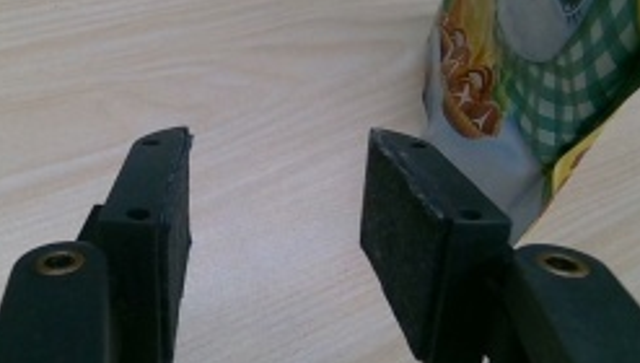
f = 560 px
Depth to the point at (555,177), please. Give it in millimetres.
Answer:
146 millimetres.
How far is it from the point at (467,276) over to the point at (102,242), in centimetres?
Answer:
5.1 centimetres.
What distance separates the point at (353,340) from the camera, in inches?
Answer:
6.2 inches.
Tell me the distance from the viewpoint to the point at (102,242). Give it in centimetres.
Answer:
7.5 centimetres.
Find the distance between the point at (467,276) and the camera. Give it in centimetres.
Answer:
8.3 centimetres.
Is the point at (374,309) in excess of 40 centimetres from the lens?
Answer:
No.
